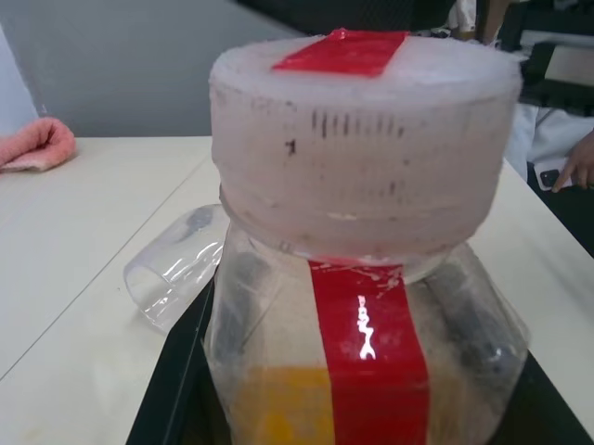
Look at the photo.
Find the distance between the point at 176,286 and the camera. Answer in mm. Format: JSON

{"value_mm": 229}

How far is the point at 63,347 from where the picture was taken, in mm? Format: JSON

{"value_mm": 244}

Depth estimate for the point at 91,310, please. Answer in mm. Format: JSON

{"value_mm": 273}

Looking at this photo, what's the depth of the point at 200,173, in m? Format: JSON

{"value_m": 0.487}

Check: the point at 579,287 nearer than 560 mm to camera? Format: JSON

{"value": true}

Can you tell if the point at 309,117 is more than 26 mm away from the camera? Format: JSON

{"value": true}

